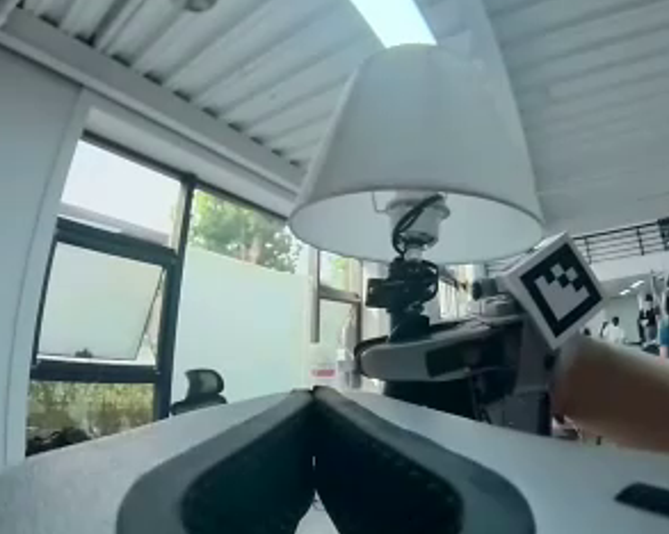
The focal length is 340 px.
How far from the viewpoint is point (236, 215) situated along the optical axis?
9.596 ft

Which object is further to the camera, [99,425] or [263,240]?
[263,240]

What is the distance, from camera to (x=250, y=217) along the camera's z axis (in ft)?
10.022

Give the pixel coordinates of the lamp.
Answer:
[416, 144]

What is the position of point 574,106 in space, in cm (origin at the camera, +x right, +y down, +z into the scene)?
(178.9, -112.4, 212.7)

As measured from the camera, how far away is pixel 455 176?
0.198 metres

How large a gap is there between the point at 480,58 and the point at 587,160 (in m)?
2.181

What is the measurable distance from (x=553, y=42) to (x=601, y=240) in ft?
13.706

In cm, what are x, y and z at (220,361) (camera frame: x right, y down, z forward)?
(-88.6, 76.4, 262.5)

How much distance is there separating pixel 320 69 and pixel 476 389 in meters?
2.092

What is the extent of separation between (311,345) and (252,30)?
2576 mm

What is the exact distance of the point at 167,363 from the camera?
2233 mm

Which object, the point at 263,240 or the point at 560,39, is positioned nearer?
the point at 560,39

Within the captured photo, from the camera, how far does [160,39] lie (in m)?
1.547

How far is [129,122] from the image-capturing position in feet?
6.069

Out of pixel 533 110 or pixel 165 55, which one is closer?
pixel 165 55

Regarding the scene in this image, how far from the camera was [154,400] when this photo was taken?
2.137m

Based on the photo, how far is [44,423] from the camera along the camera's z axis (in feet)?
4.921
